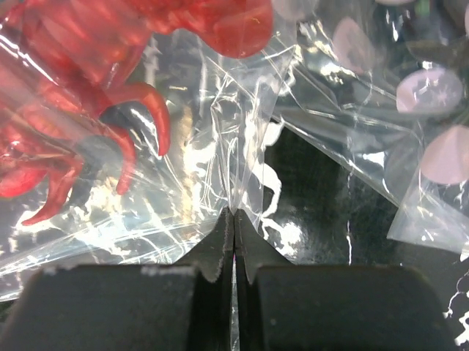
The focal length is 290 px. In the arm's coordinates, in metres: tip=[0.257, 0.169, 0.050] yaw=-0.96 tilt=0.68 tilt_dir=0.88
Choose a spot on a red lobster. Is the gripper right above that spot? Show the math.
Red lobster: pixel (66, 95)
Going straight down, the gripper lands at: (248, 194)
Error right in the picture ≈ -0.109 m
Error up in the picture ≈ 0.065 m
Picture right, in the arm's axes = (cos(yaw), sin(yaw)) = (cos(-0.96), sin(-0.96)) = (0.574, -0.819)
Picture up, in the arm's axes = (-sin(yaw), cos(yaw)) = (0.819, 0.574)
Move = error right × picture right + error up × picture up = -0.109 × (0.574, -0.819) + 0.065 × (0.819, 0.574) = (-0.009, 0.127) m
New position = tip + move = (0.257, 0.169) + (-0.009, 0.127) = (0.248, 0.296) m
Distance to move = √((-0.009)² + 0.127²) = 0.127 m
Lined up (within 0.02 m)? 0.127 ≥ 0.02, so no
